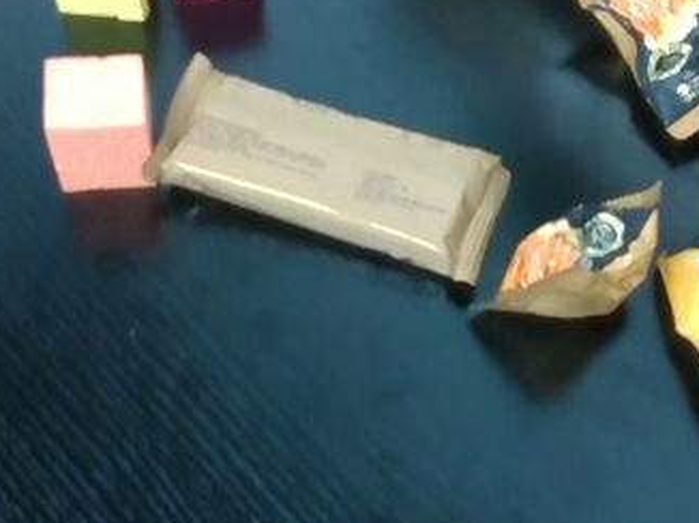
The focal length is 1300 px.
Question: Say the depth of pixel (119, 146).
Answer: 506 mm

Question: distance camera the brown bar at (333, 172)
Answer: 504 mm

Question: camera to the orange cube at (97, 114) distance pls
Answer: 499 mm

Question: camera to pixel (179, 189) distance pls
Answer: 518 mm

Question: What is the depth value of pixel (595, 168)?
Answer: 532 mm

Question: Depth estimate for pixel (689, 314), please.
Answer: 478 mm

